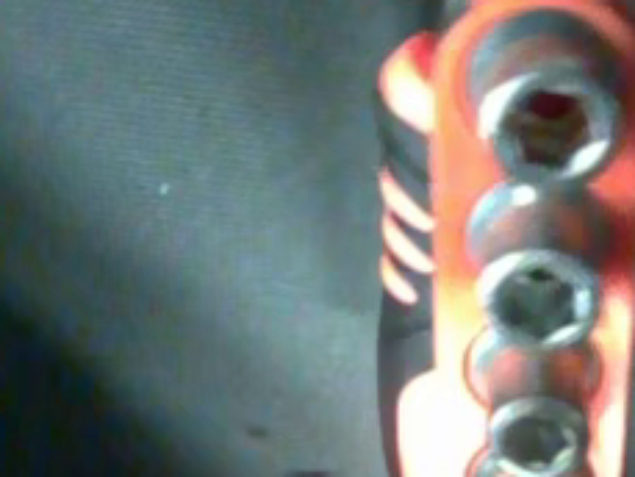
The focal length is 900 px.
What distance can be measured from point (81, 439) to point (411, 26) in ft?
0.253

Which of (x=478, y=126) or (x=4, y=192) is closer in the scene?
(x=478, y=126)

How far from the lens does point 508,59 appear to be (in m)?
0.065

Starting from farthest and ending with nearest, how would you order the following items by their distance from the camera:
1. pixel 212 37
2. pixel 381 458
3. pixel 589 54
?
pixel 381 458
pixel 212 37
pixel 589 54

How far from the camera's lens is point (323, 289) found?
0.366 ft

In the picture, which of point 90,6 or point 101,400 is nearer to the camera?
point 90,6

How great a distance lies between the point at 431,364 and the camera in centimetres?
8.9

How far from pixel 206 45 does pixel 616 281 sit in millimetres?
52

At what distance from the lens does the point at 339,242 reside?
10.8 centimetres

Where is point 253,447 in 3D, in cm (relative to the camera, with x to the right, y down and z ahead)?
(-0.8, 2.8, 12.8)

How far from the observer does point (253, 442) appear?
12.7cm

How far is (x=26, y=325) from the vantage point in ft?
0.420

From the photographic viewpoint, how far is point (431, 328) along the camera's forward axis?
8.7 cm

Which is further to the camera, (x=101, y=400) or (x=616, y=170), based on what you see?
(x=101, y=400)

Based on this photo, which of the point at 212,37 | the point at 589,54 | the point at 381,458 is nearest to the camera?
the point at 589,54

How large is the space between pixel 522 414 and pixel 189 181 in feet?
0.172

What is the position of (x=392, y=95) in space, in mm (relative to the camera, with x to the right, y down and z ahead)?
(7, -13, 81)

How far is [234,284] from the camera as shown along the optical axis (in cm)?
11.5

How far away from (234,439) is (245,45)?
0.182 feet

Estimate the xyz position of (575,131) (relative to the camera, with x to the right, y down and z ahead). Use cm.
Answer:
(2.0, -0.8, 6.7)

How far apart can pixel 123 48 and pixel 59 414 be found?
0.055 m

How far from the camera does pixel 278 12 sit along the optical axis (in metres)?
0.096
